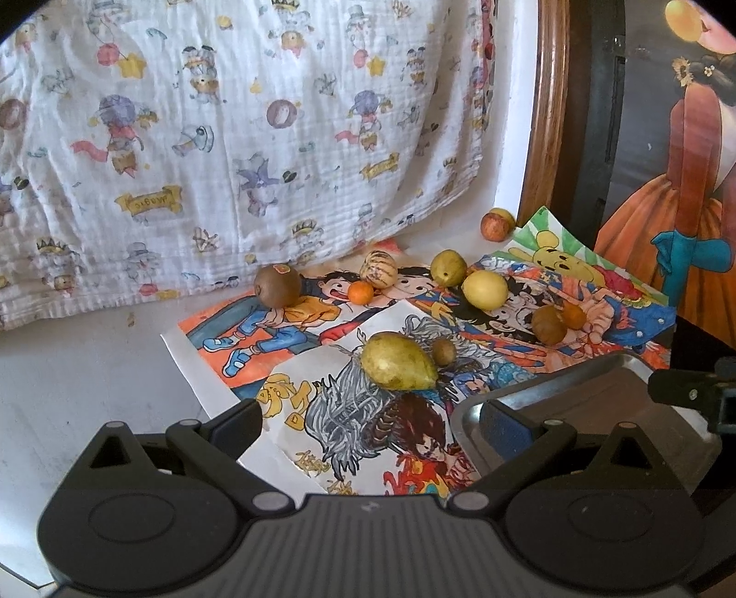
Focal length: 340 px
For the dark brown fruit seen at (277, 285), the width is 60 millimetres.
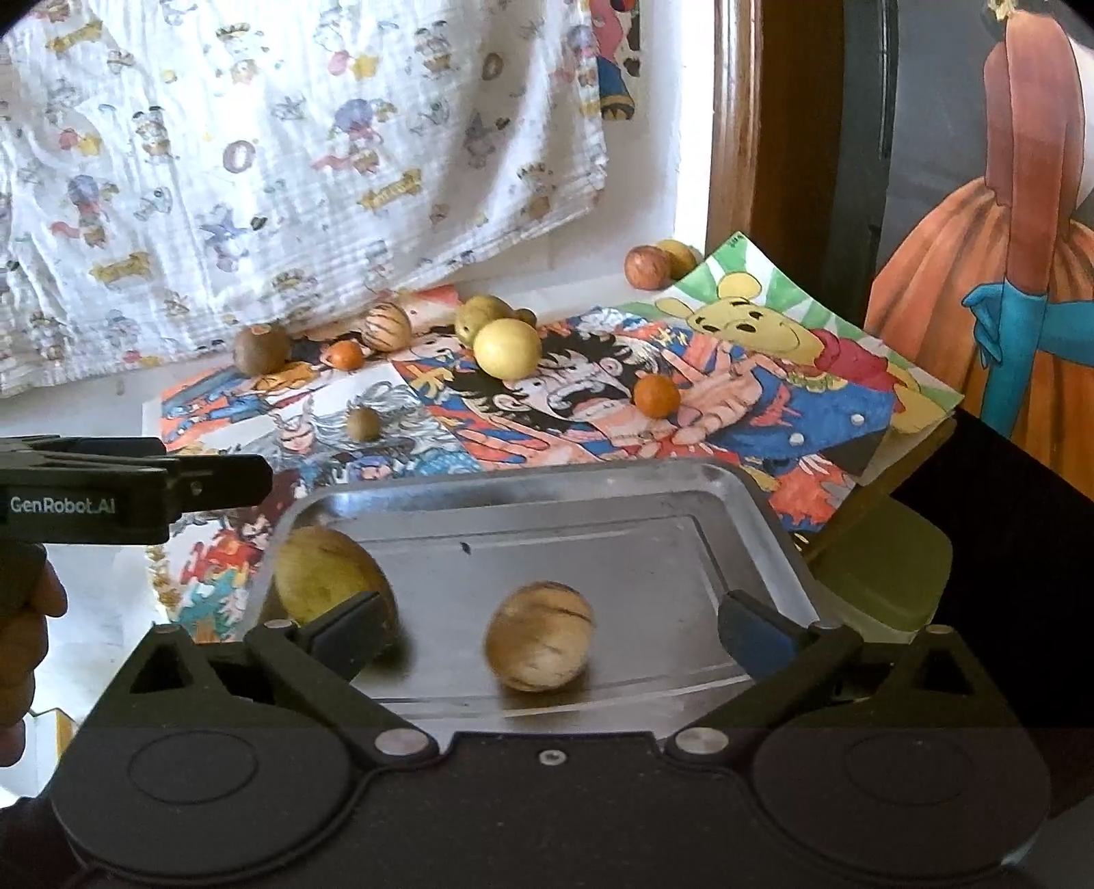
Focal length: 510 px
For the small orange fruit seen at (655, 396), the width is 38 millimetres.
